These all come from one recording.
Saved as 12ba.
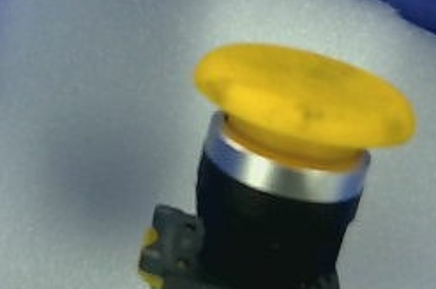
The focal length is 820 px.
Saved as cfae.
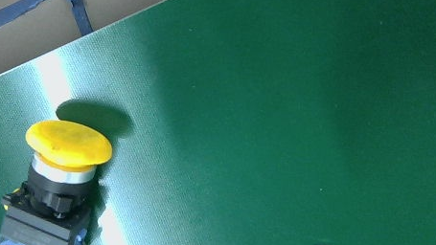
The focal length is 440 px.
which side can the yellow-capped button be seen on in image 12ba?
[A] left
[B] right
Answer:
[B]
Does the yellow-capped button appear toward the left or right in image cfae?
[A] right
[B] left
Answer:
[B]
